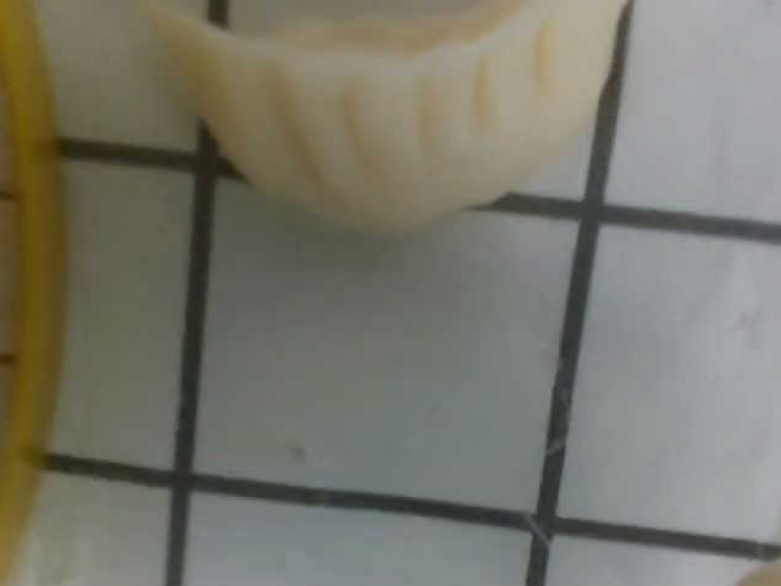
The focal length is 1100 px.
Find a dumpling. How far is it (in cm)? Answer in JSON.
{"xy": [381, 116], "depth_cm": 13.6}
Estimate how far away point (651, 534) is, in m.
0.15
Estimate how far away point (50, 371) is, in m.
0.15
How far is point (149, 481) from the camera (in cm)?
15.2
